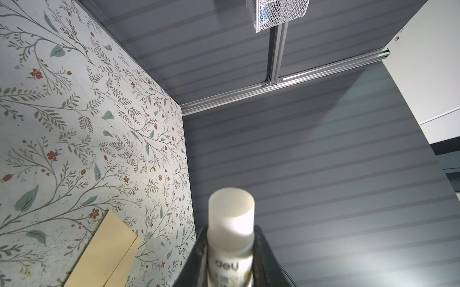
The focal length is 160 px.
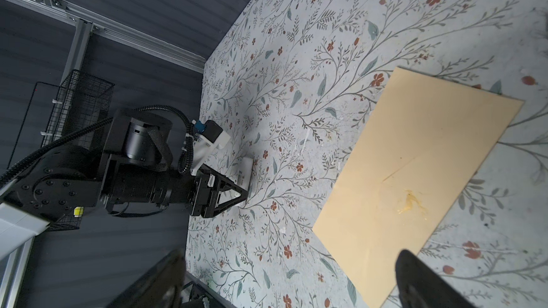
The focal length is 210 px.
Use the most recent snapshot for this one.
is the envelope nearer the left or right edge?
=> right
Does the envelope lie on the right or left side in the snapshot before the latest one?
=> left
